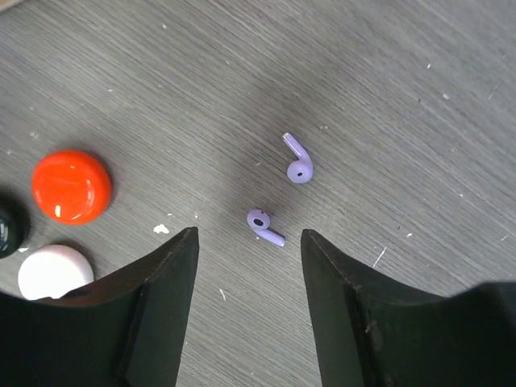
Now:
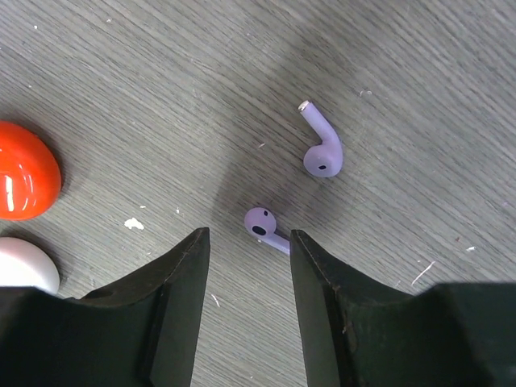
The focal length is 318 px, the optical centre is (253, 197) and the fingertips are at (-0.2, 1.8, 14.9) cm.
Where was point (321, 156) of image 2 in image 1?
[298, 168]
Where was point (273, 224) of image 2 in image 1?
[267, 222]
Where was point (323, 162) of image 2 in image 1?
[300, 171]
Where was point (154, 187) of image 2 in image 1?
[179, 198]
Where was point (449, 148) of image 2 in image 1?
[381, 161]
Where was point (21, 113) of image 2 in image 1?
[88, 146]
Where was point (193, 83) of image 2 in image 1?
[212, 124]
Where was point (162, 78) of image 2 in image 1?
[191, 121]
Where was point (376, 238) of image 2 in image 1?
[342, 230]
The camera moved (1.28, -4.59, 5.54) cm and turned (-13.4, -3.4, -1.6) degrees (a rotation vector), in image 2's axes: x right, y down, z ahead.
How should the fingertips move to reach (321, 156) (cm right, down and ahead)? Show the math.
Same point in image 1: (298, 168)
Lens distortion: small
With the camera's turn undone = (298, 168) rotated by (13.4, 3.4, 1.6) degrees = (322, 91)
Disparity in y = 91 − 156 = -65 px
Pixels from centre = 91 − 197 = -106 px
Depth = (focal length × move down − pixels from centre × move ahead) ÷ disparity = (318 × (-4.59) − (-106) × 5.54) ÷ (-65) = (-1459.62 − (-587.24)) ÷ (-65) = -872.38 ÷ (-65) = 13.4 cm
Right of the camera = (x − centre x) × depth ÷ focal length = (321 − 253) × 13.4 ÷ 318 = 2.9 cm
Down from the camera = (y − centre y) × depth ÷ focal length = (156 − 197) × 13.4 ÷ 318 = -1.7 cm
From the fingertips = (right, down, depth) − fingertips = (2.9, -1.7, 13.4) − (-0.2, 1.8, 14.9) = (3.1, -3.5, -1.5) cm
Between the fingers? no
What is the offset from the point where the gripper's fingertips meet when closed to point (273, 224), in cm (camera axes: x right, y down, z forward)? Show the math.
Same point in image 1: (267, 222)
Lens distortion: small
With the camera's turn undone = (267, 222) rotated by (13.4, 3.4, 1.6) degrees = (287, 148)
Disparity in y = 148 − 224 = -76 px
Pixels from centre = 148 − 197 = -49 px
Depth = (focal length × move down − pixels from centre × move ahead) ÷ disparity = (318 × (-4.59) − (-49) × 5.54) ÷ (-76) = (-1459.62 − (-271.46)) ÷ (-76) = -1188.16 ÷ (-76) = 15.6 cm
Right of the camera = (x − centre x) × depth ÷ focal length = (273 − 253) × 15.6 ÷ 318 = 1.0 cm
Down from the camera = (y − centre y) × depth ÷ focal length = (224 − 197) × 15.6 ÷ 318 = 1.3 cm
From the fingertips = (right, down, depth) − fingertips = (1.0, 1.3, 15.6) − (-0.2, 1.8, 14.9) = (1.2, -0.5, 0.7) cm
Between the fingers? maybe
